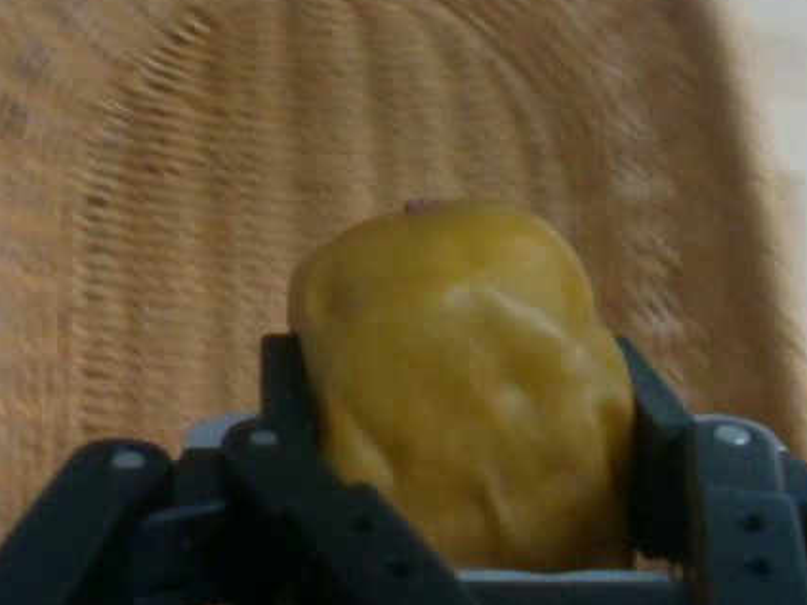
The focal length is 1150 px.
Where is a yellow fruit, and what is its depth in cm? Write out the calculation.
Position in the image: (466, 367)
Opposite edges: (310, 386), (632, 386)
Size in the image = 632 - 310 = 322 px
Actual size ~ 4.2 cm
Distance from the camera = focal length * actual size / size in the image = 1150 * 4.2 / 322 = 15.0 cm
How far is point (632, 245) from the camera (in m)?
0.37
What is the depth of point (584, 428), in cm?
14.7
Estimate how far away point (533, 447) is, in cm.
14.5
